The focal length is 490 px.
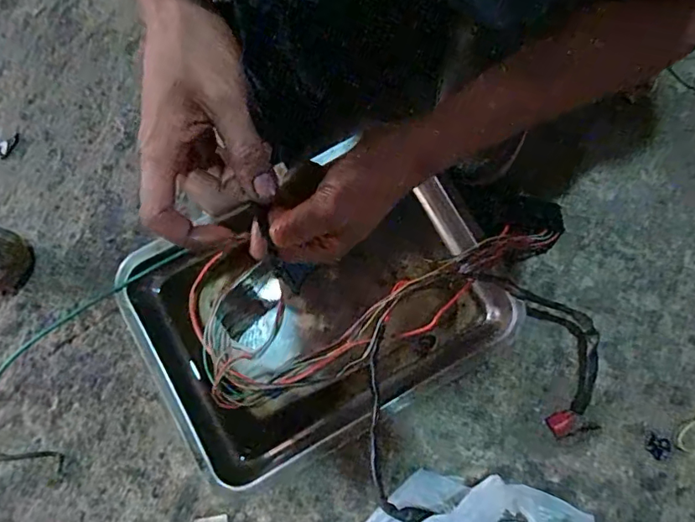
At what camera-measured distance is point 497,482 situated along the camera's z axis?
45.6 centimetres

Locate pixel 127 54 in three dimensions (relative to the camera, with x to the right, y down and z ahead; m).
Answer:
(-0.261, -0.245, 0.586)

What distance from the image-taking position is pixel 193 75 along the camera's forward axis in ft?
0.950

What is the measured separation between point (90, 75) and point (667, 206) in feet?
2.239

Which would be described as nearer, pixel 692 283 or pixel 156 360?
pixel 156 360

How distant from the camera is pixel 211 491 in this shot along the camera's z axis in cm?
49.5

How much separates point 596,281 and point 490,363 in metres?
0.149

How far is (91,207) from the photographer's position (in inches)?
21.86

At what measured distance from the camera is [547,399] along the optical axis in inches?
20.61

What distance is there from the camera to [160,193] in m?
0.294

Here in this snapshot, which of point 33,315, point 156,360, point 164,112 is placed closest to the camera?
point 164,112

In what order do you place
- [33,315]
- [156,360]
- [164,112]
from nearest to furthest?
[164,112]
[156,360]
[33,315]

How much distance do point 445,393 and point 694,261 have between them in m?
0.315

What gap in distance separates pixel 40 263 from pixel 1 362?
10.9 cm

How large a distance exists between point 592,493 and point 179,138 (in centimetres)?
50.7

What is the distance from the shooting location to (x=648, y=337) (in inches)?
20.96

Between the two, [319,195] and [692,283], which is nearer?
[319,195]

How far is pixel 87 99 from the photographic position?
577 millimetres

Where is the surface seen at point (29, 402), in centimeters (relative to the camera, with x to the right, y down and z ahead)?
(-33.0, 14.7, 51.3)

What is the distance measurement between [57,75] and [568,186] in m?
0.610

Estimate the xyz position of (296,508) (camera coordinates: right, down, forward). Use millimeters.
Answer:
(-51, 247, 494)

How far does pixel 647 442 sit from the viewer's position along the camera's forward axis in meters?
0.511

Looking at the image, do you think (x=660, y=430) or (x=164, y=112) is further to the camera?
(x=660, y=430)
